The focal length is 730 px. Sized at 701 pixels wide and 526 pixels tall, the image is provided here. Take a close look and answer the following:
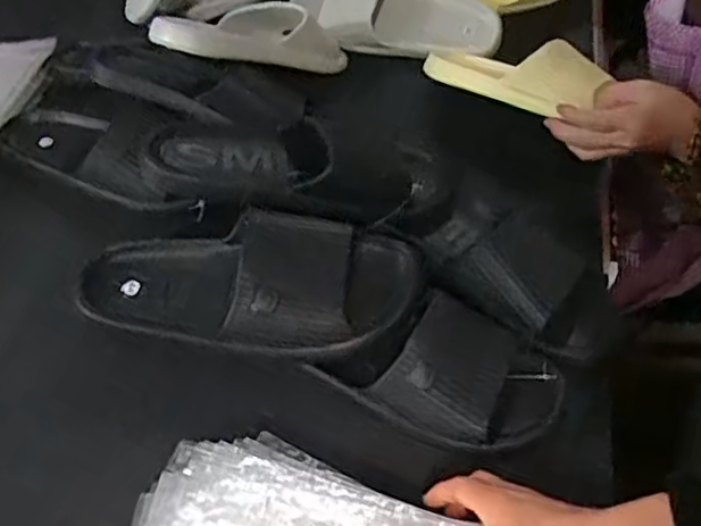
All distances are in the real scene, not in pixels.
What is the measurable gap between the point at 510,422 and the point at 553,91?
35.2cm

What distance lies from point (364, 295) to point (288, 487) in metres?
0.165

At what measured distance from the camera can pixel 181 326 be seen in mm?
612

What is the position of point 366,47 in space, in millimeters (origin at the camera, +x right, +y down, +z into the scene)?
(20, -271, 904)

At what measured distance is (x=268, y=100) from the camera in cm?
77.4

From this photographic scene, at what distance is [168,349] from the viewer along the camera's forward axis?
0.618 m

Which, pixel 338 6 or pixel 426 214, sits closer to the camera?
pixel 426 214

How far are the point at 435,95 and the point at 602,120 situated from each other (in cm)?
20.4

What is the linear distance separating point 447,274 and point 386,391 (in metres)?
0.118

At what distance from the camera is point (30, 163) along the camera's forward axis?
0.797m

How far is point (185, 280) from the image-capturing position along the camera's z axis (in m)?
0.632

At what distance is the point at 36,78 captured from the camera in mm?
898

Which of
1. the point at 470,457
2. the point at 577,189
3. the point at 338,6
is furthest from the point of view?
the point at 338,6

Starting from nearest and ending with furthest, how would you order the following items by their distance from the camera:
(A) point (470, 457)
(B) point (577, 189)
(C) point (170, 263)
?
(A) point (470, 457) < (C) point (170, 263) < (B) point (577, 189)

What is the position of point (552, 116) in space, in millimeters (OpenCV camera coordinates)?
(211, -152, 745)

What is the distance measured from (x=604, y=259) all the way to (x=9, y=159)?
0.640m

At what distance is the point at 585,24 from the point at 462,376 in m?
0.685

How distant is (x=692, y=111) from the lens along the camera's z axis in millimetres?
697

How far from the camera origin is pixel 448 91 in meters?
0.820

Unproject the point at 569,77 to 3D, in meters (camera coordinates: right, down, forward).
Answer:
(0.227, -0.191, 0.737)

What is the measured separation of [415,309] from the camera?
2.013 feet

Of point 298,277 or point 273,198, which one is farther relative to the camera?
point 273,198

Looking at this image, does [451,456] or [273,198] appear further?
[273,198]
